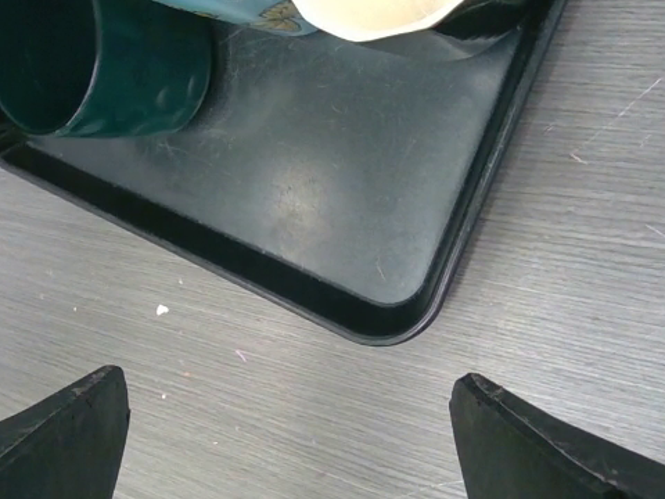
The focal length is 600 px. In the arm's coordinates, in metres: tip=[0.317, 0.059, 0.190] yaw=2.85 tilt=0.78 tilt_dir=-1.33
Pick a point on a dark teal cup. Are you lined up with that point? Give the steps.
Dark teal cup: pixel (49, 46)
Going straight down, the gripper lands at: (440, 283)
Gap right in the picture ≈ -0.208 m
Gap up in the picture ≈ 0.119 m
Picture right, in the arm's axes = (cos(yaw), sin(yaw)) = (cos(2.85), sin(2.85)) = (-0.958, 0.287)
Picture up, in the arm's axes = (-sin(yaw), cos(yaw)) = (-0.287, -0.958)
Move = gap right × picture right + gap up × picture up = -0.208 × (-0.958, 0.287) + 0.119 × (-0.287, -0.958) = (0.165, -0.174) m
Goal = tip + move = (0.317, 0.059) + (0.165, -0.174) = (0.482, -0.115) m
Length of the move = √(0.165² + (-0.174)²) = 0.240 m
Lined up (within 0.02 m)? 0.240 ≥ 0.02, so no
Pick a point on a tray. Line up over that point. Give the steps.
Tray: pixel (313, 191)
Going straight down, the gripper lands at: (440, 283)
Gap right in the picture ≈ -0.077 m
Gap up in the picture ≈ 0.042 m
Picture right, in the arm's axes = (cos(yaw), sin(yaw)) = (cos(2.85), sin(2.85)) = (-0.958, 0.287)
Picture up, in the arm's axes = (-sin(yaw), cos(yaw)) = (-0.287, -0.958)
Move = gap right × picture right + gap up × picture up = -0.077 × (-0.958, 0.287) + 0.042 × (-0.287, -0.958) = (0.062, -0.062) m
Goal = tip + move = (0.317, 0.059) + (0.062, -0.062) = (0.379, -0.003) m
Length of the move = √(0.062² + (-0.062)²) = 0.088 m
Already lined up (within 0.02 m)? 0.088 ≥ 0.02, so no
